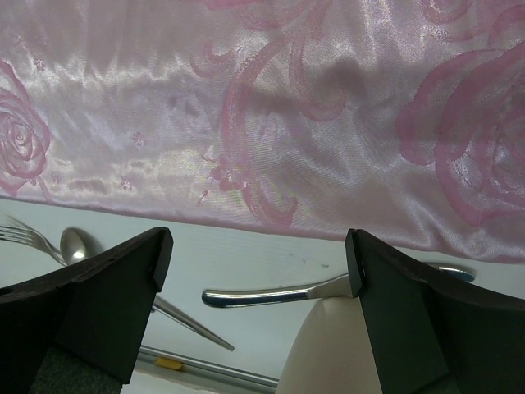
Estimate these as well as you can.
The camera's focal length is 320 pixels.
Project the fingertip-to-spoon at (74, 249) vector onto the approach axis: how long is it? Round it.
8 centimeters
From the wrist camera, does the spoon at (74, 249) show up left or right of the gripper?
left
